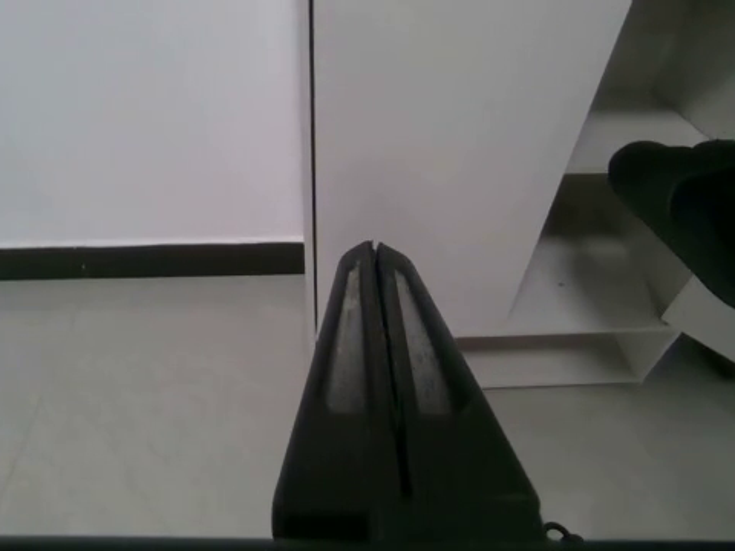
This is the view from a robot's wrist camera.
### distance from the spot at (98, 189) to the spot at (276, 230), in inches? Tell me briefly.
Somewhere around 10.3 in.

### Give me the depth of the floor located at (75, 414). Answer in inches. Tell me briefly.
About 25.3 in from the camera.

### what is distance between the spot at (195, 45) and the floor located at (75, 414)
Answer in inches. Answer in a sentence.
My estimate is 19.9 in.

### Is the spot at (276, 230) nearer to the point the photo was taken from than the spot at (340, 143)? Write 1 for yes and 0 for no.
0

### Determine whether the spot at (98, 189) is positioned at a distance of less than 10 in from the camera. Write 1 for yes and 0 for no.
0

